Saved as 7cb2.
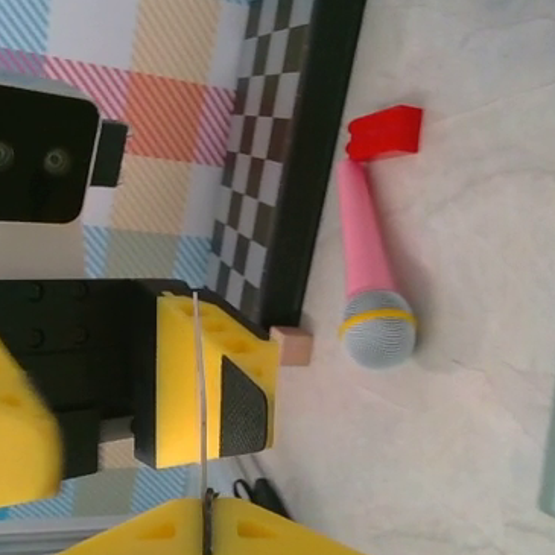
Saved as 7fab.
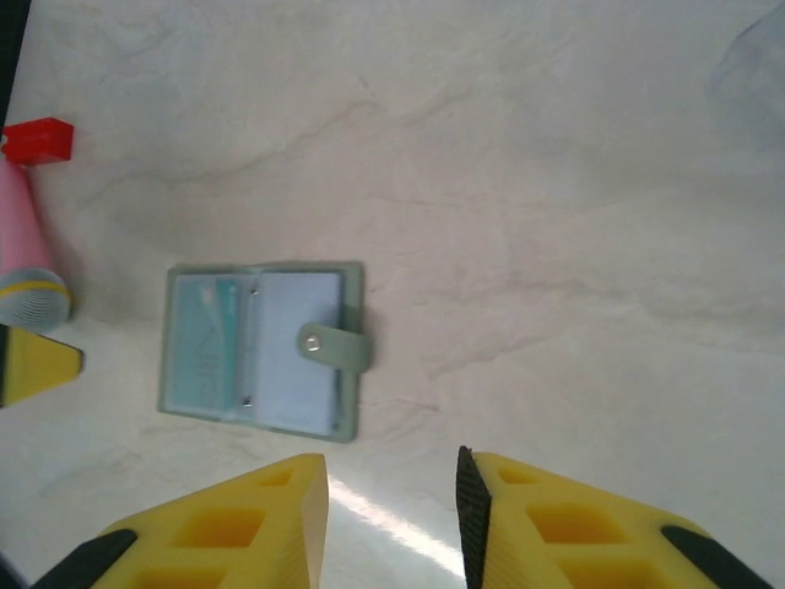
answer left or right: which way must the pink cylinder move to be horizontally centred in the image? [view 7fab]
right
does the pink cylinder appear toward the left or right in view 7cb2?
right
